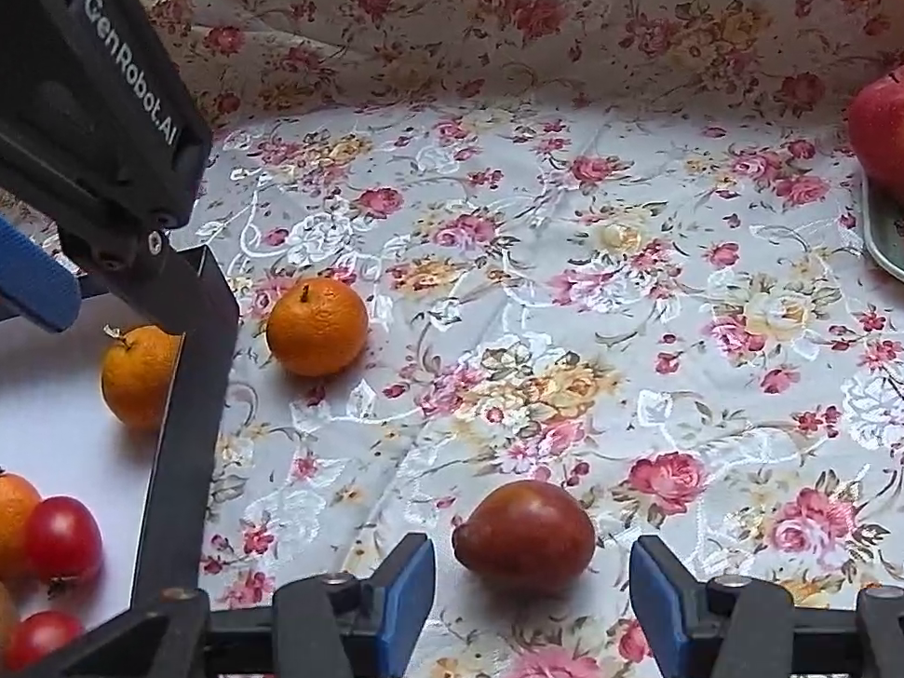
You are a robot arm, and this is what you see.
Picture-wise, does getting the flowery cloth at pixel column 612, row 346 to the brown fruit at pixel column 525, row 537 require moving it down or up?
down
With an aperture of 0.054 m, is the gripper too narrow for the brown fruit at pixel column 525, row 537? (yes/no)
no
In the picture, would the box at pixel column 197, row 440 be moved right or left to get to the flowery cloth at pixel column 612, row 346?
right
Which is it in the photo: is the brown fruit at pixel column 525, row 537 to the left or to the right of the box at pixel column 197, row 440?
right
